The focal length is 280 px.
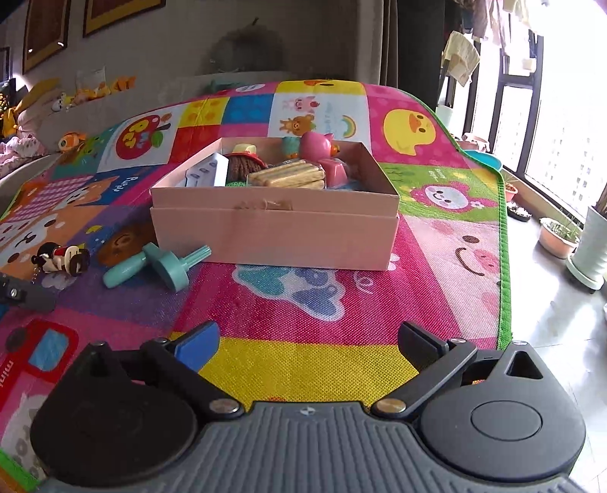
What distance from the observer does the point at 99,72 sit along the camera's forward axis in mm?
1130

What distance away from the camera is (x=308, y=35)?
1.066m

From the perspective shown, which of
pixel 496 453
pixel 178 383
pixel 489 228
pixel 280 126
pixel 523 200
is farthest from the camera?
pixel 523 200

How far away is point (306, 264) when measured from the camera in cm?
22.9

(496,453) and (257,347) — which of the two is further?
(257,347)

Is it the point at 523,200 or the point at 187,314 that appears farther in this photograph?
the point at 523,200

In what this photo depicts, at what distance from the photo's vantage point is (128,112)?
1104 millimetres

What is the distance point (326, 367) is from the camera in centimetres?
15.5

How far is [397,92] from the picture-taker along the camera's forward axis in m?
0.551

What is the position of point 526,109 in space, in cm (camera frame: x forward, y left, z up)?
(181.3, -209.7, 141.2)

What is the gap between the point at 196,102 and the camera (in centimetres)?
53.8

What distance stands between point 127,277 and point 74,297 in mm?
58

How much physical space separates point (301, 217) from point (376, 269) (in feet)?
0.255

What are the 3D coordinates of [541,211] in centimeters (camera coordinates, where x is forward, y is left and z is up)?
(167.7, -188.7, 36.6)

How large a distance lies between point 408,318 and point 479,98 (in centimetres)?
379.4

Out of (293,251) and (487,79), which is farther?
(487,79)

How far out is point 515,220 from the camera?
1676 mm

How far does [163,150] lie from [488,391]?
0.614m

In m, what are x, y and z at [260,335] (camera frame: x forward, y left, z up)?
(0.172, 0.030, -0.050)

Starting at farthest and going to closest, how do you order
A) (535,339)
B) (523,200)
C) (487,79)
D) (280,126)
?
(487,79)
(523,200)
(535,339)
(280,126)

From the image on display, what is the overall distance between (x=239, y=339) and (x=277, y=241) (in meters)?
0.082

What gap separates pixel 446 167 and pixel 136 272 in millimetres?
515

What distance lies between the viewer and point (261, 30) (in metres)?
1.044
